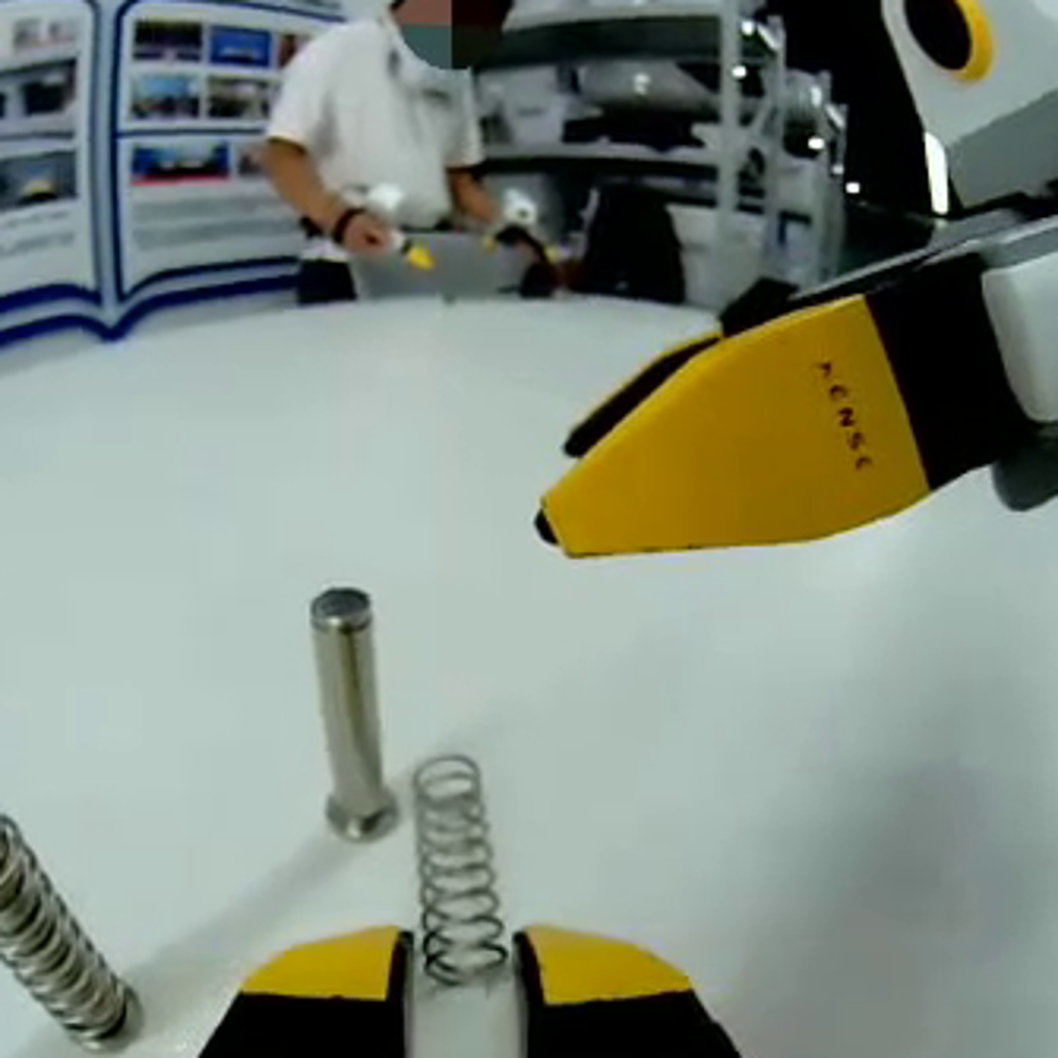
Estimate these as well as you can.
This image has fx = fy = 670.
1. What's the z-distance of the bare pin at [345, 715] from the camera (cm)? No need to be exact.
13cm
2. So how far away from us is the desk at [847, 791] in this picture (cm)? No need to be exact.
15cm
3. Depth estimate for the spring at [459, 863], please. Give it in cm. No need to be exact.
14cm
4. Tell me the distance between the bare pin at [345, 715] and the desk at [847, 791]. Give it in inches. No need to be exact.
5in
